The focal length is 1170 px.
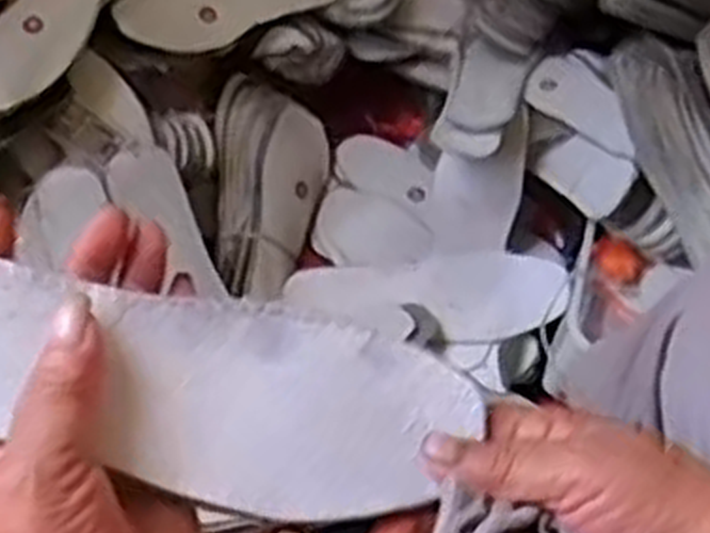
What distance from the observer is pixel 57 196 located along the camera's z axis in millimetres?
869

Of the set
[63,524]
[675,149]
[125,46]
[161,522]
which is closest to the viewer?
[63,524]

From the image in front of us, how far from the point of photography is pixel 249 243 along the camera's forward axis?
3.148 ft

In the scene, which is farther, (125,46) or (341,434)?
(125,46)

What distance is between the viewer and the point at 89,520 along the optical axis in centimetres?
34.1

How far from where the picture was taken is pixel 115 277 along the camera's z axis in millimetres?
395

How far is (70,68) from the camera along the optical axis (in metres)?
0.919

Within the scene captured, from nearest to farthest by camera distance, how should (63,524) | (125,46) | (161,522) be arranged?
1. (63,524)
2. (161,522)
3. (125,46)

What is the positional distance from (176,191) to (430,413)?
1.627ft

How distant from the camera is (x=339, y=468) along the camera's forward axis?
0.398 metres

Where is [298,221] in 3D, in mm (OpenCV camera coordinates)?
(-48, -39, 1000)

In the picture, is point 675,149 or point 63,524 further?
point 675,149

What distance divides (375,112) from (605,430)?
2.438 feet

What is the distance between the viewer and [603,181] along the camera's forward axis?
881mm

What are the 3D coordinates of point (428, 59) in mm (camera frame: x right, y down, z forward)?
(66, -185, 1050)

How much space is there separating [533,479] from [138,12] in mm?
681

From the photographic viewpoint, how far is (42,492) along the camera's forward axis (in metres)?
0.334

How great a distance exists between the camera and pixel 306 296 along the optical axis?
3.126 ft

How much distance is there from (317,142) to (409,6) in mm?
158

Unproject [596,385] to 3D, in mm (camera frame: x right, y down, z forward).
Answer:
(152, 75, 744)

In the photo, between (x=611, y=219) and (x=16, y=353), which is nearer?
(x=16, y=353)

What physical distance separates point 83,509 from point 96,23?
66.5 centimetres

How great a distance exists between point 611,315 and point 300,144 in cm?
30.8
